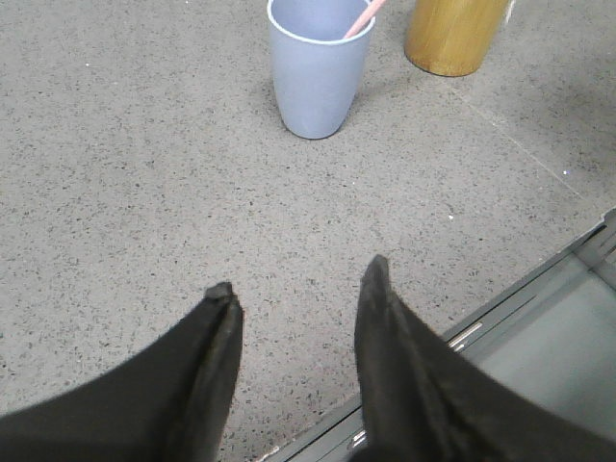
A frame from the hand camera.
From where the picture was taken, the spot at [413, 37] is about 462 millimetres away.
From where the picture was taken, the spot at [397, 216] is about 366 millimetres away.
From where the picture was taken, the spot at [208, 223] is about 352 millimetres away.
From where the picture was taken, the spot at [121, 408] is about 64 millimetres away.
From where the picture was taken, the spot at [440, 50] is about 450 millimetres away.
